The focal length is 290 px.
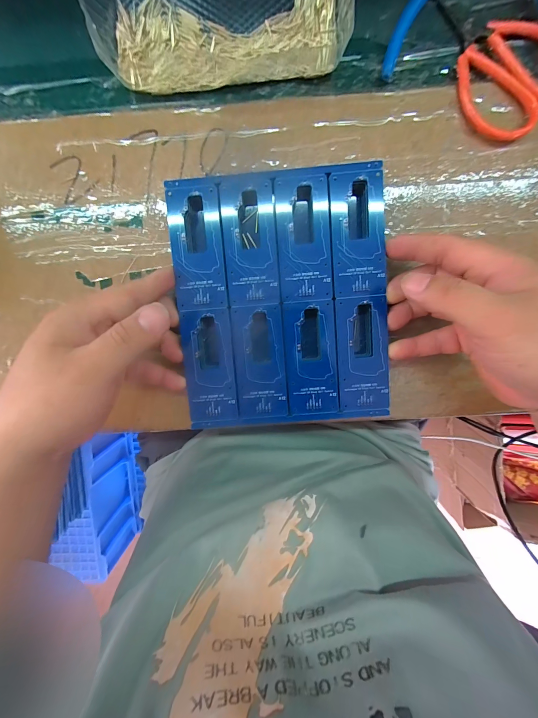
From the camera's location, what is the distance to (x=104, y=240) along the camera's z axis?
0.240m

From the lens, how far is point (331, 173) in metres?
0.214

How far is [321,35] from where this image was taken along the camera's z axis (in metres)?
0.212

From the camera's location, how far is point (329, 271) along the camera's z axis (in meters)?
0.224

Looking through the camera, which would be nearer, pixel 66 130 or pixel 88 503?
pixel 66 130

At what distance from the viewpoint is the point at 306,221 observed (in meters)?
0.219

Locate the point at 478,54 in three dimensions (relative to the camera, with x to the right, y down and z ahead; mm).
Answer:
(153, -223, 213)

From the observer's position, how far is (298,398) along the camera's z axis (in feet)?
0.776

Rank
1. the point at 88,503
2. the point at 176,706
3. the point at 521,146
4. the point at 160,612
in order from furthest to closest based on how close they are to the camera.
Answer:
1. the point at 88,503
2. the point at 521,146
3. the point at 160,612
4. the point at 176,706

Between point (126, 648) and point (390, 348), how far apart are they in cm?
26.1

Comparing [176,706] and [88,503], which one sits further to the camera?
[88,503]

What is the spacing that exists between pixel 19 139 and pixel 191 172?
5.46 inches

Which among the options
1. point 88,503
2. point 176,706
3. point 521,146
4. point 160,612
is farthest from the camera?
point 88,503

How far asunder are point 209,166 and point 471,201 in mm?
210

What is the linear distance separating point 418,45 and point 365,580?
1.322 ft

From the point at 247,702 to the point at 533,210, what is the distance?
389mm

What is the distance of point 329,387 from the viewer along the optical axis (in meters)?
0.235

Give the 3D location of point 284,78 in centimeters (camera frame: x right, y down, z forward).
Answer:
(1.2, -21.4, 22.2)

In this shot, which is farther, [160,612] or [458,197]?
[458,197]

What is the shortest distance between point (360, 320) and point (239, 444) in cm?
18.0

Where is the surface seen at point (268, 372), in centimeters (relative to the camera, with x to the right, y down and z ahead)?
(0.0, 1.1, 23.4)

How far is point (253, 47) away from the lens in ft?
0.703

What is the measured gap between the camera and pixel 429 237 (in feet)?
0.649
